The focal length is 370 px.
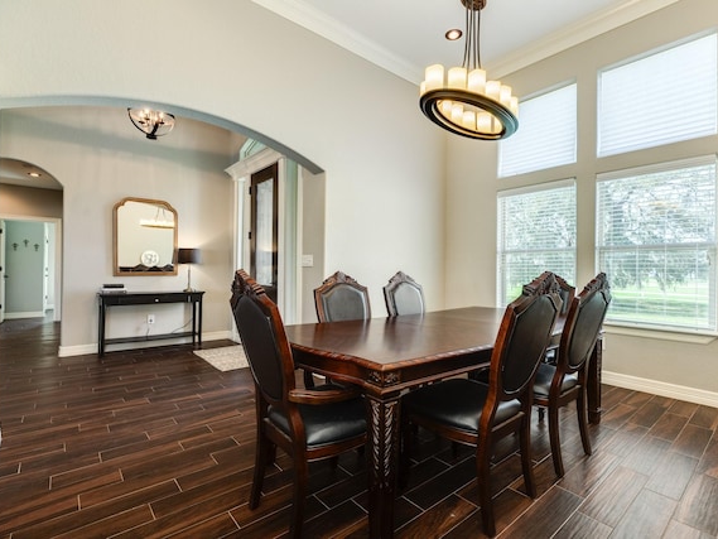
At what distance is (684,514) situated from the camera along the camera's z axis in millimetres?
1632

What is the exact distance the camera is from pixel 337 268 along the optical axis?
3834mm

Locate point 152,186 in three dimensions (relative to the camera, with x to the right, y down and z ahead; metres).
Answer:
(-2.92, -1.18, 5.33)

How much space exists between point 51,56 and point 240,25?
1.44m

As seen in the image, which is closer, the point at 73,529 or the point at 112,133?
the point at 73,529

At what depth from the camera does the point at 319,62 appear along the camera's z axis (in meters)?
3.73

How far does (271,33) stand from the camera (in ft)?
11.2

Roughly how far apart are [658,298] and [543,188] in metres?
1.56

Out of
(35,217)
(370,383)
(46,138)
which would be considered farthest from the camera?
(35,217)

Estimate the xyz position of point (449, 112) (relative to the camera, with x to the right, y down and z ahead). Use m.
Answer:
(0.66, -1.13, 2.62)

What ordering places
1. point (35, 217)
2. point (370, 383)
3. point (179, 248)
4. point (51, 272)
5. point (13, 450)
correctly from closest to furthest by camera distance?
1. point (370, 383)
2. point (13, 450)
3. point (179, 248)
4. point (35, 217)
5. point (51, 272)

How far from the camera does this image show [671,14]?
315cm

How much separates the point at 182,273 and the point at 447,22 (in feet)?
15.7

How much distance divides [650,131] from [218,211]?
563 centimetres

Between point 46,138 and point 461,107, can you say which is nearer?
point 461,107

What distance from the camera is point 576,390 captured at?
7.08ft

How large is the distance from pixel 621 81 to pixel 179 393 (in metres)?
5.17

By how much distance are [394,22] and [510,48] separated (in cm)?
142

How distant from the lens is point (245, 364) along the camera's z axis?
4.38m

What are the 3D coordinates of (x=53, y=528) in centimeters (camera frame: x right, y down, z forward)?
(-130, 111, 163)

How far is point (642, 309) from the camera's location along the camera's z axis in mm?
3342

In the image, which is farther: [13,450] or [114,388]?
[114,388]

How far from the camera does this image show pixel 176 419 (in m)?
2.82
